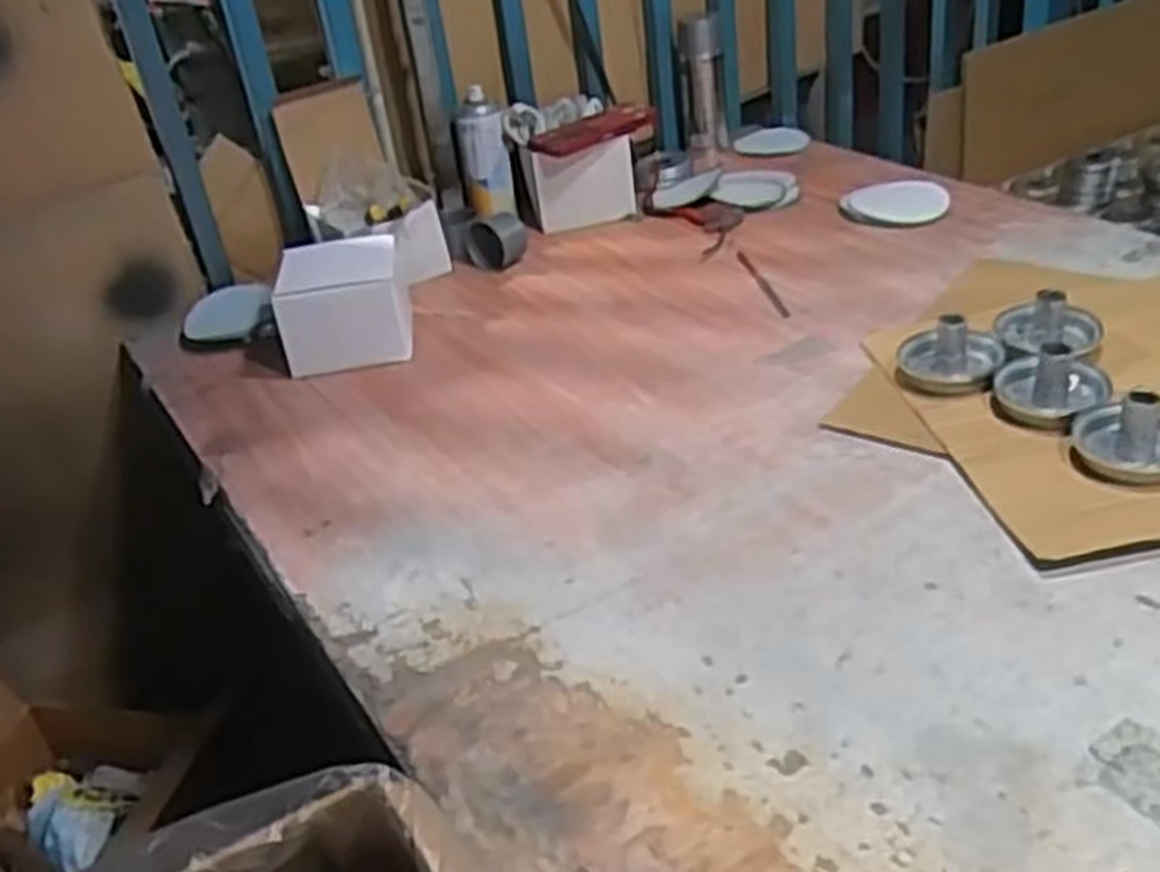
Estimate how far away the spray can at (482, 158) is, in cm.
147.0
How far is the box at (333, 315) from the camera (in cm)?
121.2
